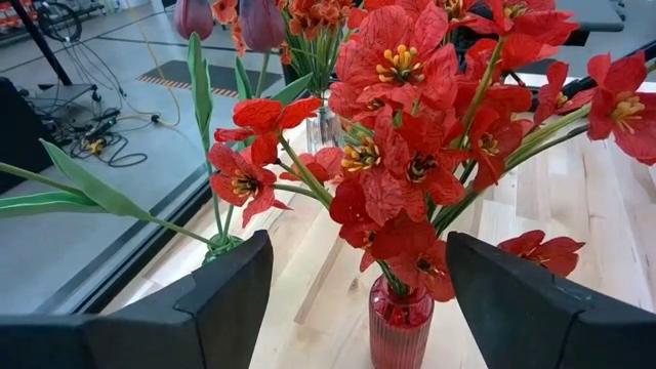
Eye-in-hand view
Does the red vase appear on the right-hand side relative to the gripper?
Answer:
yes
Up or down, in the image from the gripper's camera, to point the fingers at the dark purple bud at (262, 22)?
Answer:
Go up.
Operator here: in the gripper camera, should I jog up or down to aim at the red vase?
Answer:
Down, in the image.
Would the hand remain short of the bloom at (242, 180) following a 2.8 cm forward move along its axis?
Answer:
no
